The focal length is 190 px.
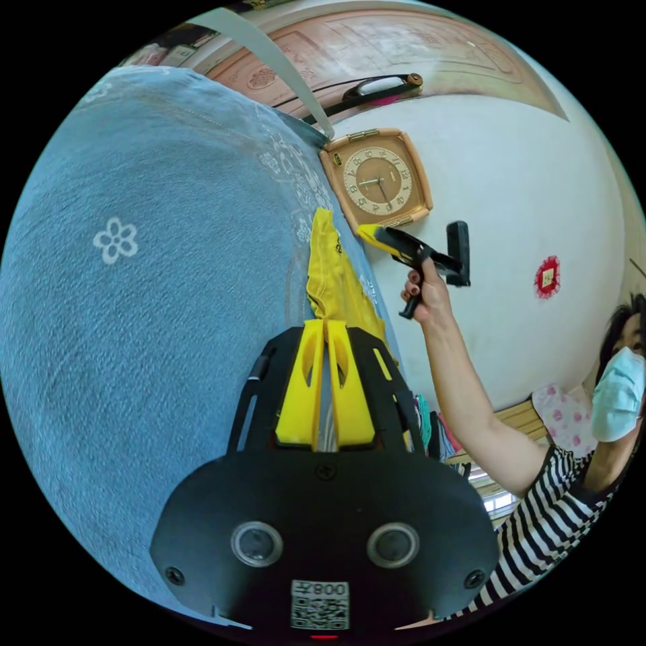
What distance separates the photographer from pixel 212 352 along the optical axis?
0.078 meters

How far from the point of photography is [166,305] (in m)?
0.062

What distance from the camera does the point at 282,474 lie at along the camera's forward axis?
45 mm

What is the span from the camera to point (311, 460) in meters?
0.049

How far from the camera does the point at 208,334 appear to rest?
78 mm

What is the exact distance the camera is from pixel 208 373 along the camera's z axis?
73mm

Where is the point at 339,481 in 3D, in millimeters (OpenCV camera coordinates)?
(4, 44, 44)

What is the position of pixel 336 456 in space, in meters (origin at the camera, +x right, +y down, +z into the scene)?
(0.003, 0.039, 0.050)

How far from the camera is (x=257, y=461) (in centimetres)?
4.8

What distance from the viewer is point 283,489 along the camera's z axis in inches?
1.63

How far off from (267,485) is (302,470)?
11mm

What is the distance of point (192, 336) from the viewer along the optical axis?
0.070 metres

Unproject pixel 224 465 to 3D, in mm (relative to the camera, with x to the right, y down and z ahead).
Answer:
(-32, 43, 45)
